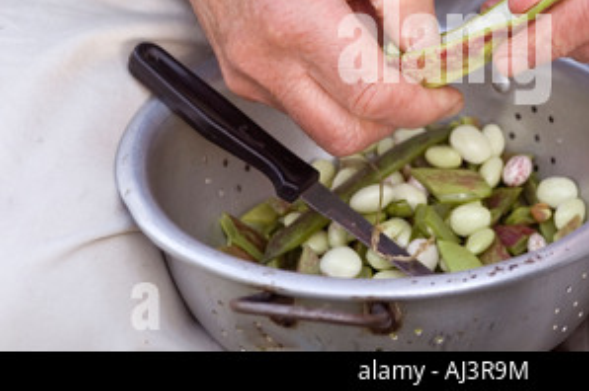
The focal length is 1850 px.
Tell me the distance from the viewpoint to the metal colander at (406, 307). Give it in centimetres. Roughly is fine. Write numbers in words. Seventy-eight centimetres.
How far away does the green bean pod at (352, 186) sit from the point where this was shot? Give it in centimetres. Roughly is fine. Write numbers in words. Ninety-one centimetres.
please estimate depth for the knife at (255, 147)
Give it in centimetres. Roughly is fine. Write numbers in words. Eighty-six centimetres.
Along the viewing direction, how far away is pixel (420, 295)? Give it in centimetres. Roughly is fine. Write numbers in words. Seventy-six centimetres.
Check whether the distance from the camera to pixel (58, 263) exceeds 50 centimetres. Yes.
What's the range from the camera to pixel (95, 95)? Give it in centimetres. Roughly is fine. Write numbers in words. Eighty-eight centimetres.
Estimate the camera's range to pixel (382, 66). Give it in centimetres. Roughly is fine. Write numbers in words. Seventy-nine centimetres.
